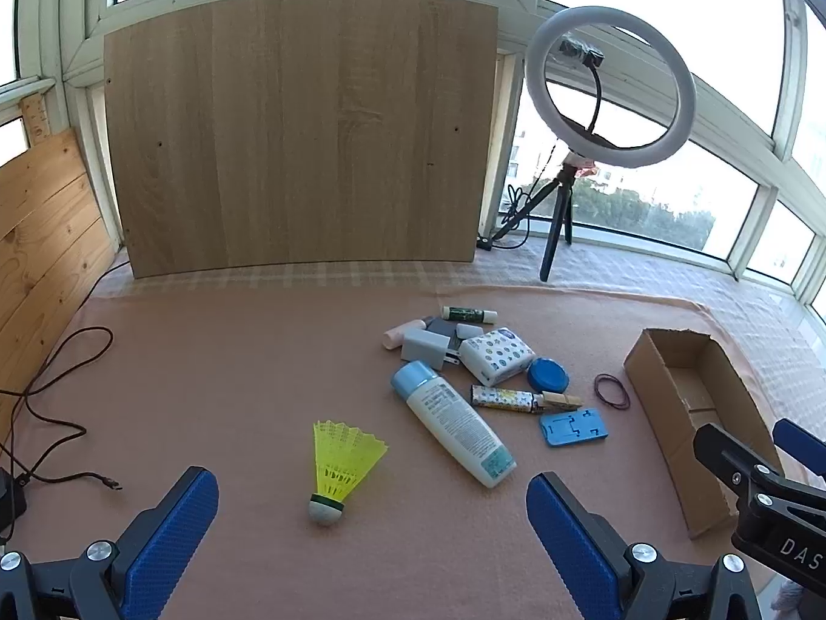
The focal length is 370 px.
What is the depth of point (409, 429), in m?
0.347
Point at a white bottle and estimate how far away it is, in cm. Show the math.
Position in the image: (453, 422)
Endpoints: (435, 439), (470, 406)
Size in the image = sqrt((470 - 435)^2 + (439 - 406)^2) = 48 px
Real size ≈ 4.5 cm
Depth = focal length * real size / size in the image = 370 * 4.5 / 48 = 34.7 cm
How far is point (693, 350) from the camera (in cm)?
39.6
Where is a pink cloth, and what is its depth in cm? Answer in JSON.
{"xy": [372, 615], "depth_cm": 23.0}
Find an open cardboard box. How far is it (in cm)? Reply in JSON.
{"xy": [669, 397], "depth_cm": 31.9}
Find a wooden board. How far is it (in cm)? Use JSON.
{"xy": [299, 130], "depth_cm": 41.5}
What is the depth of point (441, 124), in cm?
42.7
